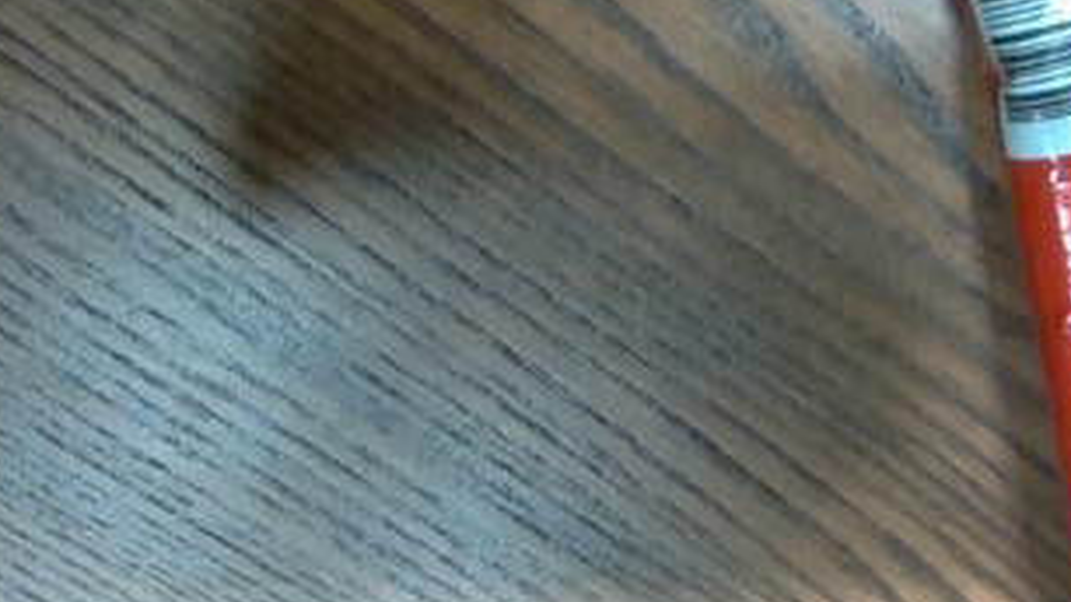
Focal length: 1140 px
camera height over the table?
roughly 11.6 centimetres
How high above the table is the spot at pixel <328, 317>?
roughly 0.0 centimetres
